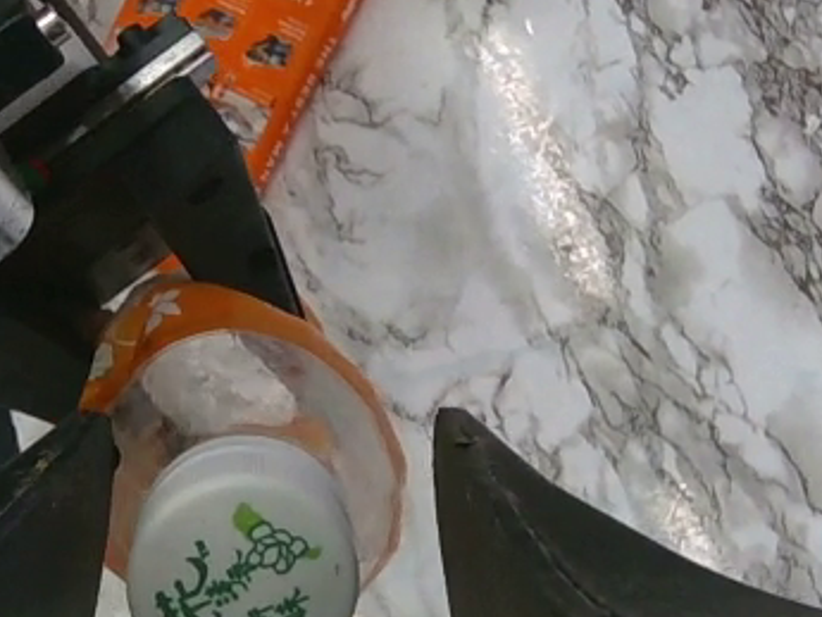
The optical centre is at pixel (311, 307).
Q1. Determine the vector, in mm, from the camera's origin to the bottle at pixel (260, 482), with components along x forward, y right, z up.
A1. (117, -6, -22)

